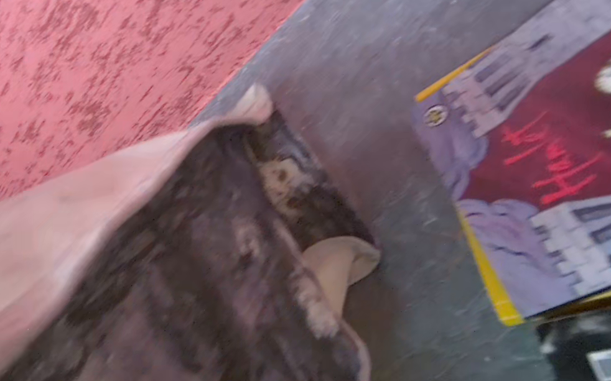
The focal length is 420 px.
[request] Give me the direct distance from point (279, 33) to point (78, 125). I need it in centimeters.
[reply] 31.2
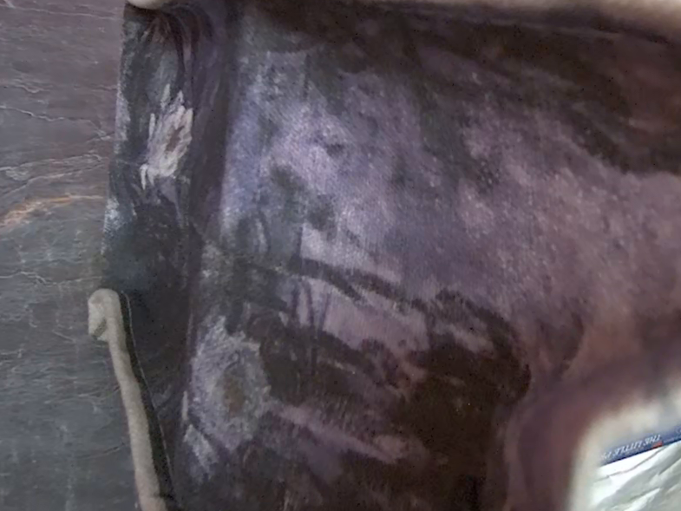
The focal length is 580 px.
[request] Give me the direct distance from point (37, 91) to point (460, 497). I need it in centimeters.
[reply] 38.0
